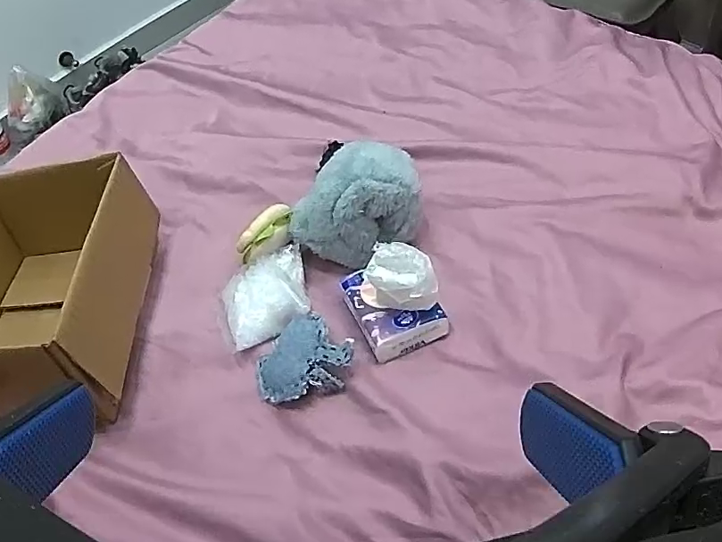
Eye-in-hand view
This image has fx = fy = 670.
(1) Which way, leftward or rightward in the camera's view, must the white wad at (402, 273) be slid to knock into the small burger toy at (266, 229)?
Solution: leftward
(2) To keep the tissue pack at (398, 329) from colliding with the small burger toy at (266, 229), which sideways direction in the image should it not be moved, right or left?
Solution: left
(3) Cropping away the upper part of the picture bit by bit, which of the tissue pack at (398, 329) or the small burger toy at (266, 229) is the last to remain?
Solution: the tissue pack
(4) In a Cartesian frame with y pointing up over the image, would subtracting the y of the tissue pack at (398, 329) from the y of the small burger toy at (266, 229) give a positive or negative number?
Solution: positive
